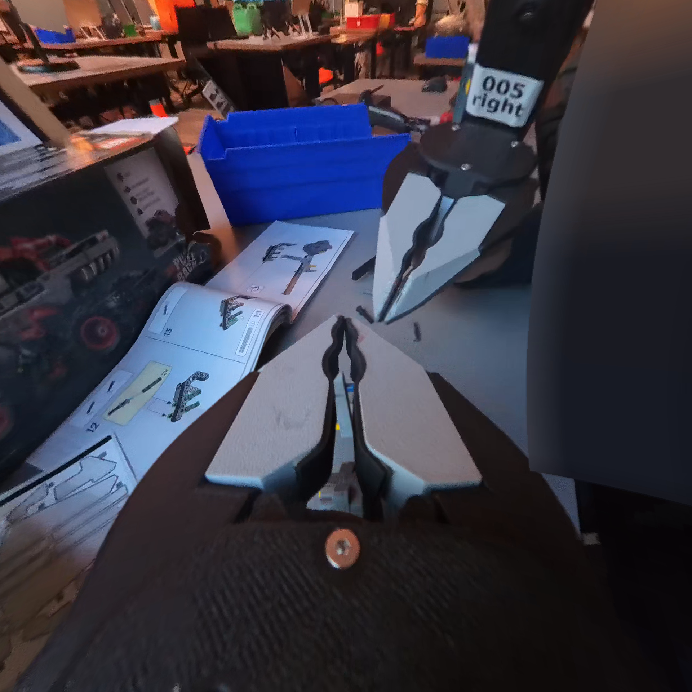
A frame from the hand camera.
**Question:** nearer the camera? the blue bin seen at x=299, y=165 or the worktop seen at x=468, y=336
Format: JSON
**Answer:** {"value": "worktop"}

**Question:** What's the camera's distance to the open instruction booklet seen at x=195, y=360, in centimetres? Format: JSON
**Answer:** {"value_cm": 25.3}

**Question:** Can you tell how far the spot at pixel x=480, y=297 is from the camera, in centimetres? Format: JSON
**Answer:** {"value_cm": 32.4}

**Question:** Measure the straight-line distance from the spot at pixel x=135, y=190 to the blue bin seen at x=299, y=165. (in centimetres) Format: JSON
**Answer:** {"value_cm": 21.9}

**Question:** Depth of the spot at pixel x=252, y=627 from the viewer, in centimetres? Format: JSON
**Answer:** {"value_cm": 4.2}

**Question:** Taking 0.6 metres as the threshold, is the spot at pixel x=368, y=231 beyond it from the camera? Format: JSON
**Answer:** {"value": false}

